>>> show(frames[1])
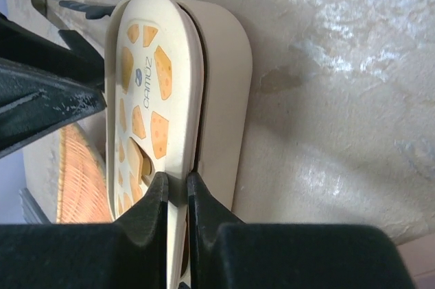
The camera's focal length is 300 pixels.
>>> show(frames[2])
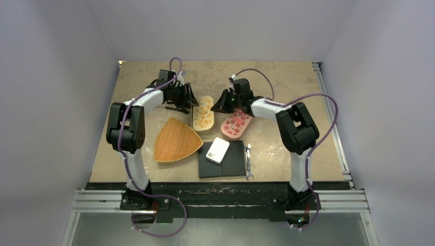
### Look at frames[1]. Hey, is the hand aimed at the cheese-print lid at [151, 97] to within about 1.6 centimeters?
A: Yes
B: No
B

